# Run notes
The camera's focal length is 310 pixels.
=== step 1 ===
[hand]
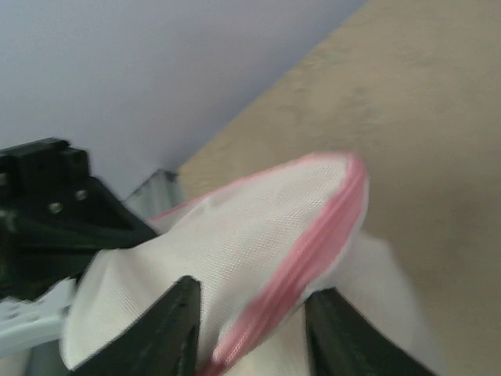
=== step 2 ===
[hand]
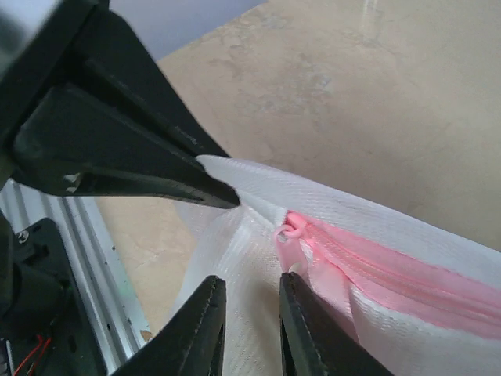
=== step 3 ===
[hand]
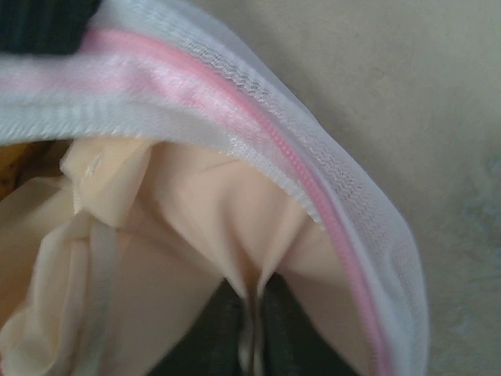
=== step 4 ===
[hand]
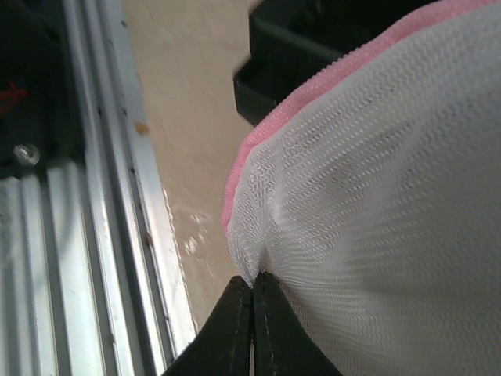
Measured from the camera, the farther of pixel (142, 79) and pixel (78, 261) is pixel (142, 79).
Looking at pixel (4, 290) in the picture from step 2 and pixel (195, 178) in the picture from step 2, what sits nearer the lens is pixel (195, 178) in the picture from step 2.
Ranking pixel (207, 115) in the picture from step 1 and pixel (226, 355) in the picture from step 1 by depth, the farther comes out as pixel (207, 115) in the picture from step 1.
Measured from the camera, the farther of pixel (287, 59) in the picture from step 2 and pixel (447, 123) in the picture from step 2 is pixel (287, 59) in the picture from step 2.
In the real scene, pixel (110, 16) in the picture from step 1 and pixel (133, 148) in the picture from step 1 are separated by 23.9 centimetres, point to point.
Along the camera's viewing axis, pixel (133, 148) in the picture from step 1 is 61.1 centimetres out.
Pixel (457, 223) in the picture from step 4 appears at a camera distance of 8.8 centimetres.
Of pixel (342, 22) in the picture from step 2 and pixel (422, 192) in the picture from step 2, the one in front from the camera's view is pixel (422, 192) in the picture from step 2.
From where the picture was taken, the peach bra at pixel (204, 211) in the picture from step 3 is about 11.3 centimetres away.
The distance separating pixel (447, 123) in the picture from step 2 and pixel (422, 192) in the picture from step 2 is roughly 9.6 centimetres.
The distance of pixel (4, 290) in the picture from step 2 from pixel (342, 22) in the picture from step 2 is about 50.8 centimetres.
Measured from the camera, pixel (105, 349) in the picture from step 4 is 18.9 centimetres away.
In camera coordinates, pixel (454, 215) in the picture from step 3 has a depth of 16.9 centimetres.
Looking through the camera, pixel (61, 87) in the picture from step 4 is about 23.4 centimetres away.
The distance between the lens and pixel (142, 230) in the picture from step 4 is 20.9 centimetres.
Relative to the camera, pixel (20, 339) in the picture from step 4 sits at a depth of 19.4 centimetres.
